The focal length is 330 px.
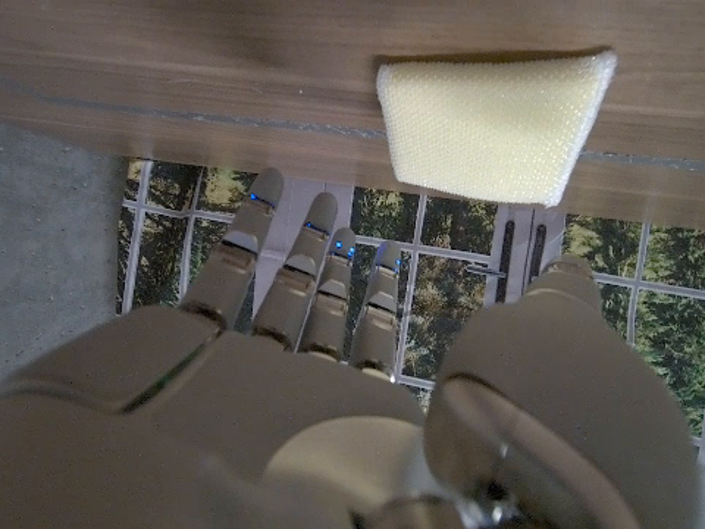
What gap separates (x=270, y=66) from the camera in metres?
0.20

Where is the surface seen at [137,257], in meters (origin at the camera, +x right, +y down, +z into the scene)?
(-0.393, -0.010, 0.621)

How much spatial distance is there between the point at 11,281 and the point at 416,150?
0.65 m

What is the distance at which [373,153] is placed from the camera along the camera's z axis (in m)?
0.34

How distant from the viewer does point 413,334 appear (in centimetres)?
52.3

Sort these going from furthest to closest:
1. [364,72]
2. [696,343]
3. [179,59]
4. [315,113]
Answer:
[696,343] → [315,113] → [179,59] → [364,72]

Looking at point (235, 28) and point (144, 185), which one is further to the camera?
point (144, 185)

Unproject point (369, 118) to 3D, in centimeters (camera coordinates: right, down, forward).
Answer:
(1.3, -10.1, 24.8)

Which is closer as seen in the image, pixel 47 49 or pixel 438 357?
pixel 47 49

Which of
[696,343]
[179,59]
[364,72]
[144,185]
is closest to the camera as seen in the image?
[364,72]

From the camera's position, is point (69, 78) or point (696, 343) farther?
point (696, 343)

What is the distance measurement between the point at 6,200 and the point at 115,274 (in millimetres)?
204

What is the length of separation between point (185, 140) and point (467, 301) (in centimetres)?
43.9

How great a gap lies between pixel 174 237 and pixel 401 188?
1.392 feet

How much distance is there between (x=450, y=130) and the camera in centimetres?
16.9

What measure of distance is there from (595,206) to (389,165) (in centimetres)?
26.9

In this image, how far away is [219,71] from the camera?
0.699ft

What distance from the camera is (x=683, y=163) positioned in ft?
0.76

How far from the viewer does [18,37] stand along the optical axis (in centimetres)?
21.5

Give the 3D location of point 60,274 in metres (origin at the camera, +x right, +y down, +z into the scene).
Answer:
(-0.497, 0.016, 0.584)

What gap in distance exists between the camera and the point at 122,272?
624mm

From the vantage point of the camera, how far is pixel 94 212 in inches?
24.66

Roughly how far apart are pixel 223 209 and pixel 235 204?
0.02 metres
